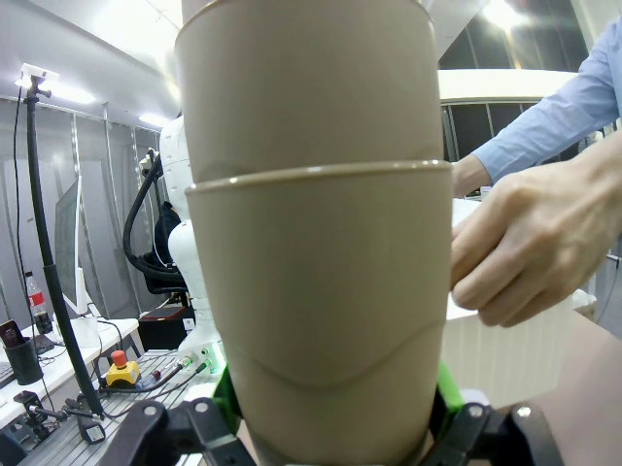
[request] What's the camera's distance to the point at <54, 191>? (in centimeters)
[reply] 319.0
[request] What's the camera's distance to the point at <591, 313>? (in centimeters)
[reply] 172.2
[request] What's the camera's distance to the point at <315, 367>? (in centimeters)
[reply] 7.4
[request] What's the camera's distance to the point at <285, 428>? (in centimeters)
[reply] 8.4
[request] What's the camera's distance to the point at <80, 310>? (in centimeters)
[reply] 80.3
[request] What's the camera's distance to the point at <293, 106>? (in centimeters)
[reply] 6.1
